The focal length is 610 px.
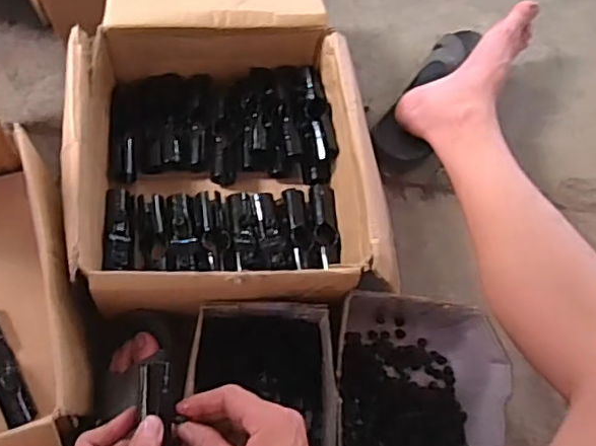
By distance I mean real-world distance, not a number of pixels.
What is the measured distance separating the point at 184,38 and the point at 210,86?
0.236 feet

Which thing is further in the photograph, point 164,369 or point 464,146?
point 464,146

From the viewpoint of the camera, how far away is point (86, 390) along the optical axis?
595 millimetres

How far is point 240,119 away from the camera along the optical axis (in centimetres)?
76.6

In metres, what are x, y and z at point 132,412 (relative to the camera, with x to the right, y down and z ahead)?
(-0.135, 0.151, 0.489)

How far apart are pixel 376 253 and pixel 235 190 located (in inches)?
8.58

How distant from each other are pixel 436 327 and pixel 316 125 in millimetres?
272

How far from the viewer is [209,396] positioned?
479mm

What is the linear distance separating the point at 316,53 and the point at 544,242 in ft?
1.140

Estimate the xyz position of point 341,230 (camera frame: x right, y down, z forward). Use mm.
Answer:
(47, 7, 729)

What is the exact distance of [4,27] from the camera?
82.3cm

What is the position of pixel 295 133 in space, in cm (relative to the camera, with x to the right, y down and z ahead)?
(-0.6, -11.2, 74.9)

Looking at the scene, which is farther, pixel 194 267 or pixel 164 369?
pixel 194 267

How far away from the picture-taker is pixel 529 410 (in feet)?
2.314

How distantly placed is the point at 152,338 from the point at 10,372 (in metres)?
0.152

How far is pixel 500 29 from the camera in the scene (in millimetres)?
800

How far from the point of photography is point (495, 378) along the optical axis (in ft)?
2.108

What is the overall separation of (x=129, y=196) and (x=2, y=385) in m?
0.254

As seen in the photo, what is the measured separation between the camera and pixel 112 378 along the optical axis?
25.16 inches

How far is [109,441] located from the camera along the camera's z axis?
47.7 centimetres
